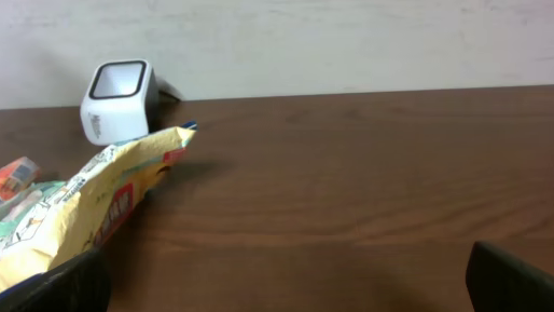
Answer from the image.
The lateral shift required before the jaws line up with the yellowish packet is 146 millimeters left.
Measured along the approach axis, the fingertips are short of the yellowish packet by 126 millimeters.
